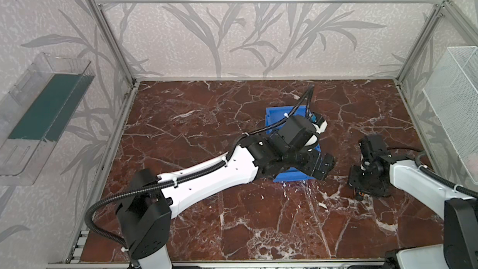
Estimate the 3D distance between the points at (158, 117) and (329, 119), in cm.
66.6
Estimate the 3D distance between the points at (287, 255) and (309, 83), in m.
0.689
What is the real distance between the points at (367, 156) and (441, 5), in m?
0.627
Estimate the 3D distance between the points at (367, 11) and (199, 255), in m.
0.985
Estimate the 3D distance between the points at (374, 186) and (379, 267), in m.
0.196
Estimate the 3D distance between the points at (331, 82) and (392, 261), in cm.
72.9
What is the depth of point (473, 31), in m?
0.859
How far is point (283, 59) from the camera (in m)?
1.208
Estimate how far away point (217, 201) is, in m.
0.895
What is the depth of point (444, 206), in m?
0.467
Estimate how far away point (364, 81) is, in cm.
124.4
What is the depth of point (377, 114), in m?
1.125
